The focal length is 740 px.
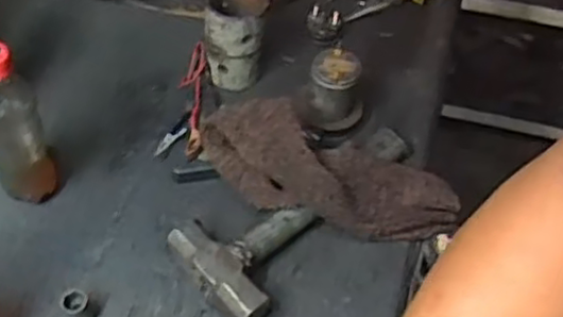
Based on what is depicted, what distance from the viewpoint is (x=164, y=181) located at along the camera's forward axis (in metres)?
0.768

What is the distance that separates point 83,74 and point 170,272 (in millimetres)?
340

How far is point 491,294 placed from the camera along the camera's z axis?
0.423 m

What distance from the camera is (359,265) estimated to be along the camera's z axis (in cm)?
73.1

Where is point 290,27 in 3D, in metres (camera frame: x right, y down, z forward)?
(0.011, -0.166, 0.944)

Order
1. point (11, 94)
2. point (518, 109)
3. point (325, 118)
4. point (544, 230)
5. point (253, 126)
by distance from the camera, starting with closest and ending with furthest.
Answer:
point (544, 230) → point (11, 94) → point (253, 126) → point (325, 118) → point (518, 109)

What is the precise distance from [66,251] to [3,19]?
38.2 cm

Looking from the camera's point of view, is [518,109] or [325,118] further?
[518,109]

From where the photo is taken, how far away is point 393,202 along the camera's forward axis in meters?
0.748

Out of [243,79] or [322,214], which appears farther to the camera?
[243,79]

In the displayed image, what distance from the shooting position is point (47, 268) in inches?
27.68

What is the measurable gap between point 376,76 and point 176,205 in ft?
0.897

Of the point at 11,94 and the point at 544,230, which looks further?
the point at 11,94

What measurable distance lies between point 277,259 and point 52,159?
0.853 ft

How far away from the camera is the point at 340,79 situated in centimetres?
77.4

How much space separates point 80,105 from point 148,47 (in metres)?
0.113

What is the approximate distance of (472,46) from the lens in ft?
5.604

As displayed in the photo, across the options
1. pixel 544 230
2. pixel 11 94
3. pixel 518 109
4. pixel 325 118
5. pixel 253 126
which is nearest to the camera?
pixel 544 230

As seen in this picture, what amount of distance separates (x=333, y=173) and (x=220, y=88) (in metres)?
0.203

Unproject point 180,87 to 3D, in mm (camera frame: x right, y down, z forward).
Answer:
(-117, -81, 847)

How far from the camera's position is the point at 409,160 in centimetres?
82.2

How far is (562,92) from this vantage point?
1828 mm

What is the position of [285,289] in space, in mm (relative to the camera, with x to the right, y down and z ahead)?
(3, 126, 707)
